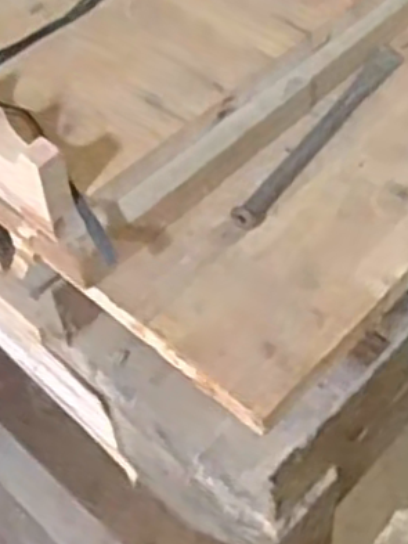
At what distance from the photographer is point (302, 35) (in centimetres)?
68.8

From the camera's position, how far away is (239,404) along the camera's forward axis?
55.4 centimetres

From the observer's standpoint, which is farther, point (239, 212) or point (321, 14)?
point (321, 14)

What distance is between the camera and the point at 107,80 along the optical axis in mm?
668

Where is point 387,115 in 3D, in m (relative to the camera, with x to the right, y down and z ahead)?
(0.135, -0.115, 0.691)

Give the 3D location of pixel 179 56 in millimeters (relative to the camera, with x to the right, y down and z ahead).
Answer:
(-18, -158, 682)

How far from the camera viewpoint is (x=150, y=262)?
2.019ft

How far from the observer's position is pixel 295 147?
26.45 inches

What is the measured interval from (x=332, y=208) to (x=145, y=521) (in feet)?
3.21

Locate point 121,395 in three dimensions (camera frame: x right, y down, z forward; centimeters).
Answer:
(-6.5, 9.5, 74.8)

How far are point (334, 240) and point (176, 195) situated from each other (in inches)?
4.26

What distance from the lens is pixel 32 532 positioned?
148.3 centimetres

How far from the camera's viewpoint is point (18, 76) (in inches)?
26.47

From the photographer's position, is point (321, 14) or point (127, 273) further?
point (321, 14)

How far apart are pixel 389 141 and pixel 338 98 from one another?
0.176ft

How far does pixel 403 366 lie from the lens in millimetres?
702

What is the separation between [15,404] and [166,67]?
3.824 ft

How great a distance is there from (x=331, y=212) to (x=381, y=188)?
0.135ft

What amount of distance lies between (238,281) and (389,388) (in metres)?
0.17

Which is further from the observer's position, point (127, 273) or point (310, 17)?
point (310, 17)

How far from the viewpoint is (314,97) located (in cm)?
69.4
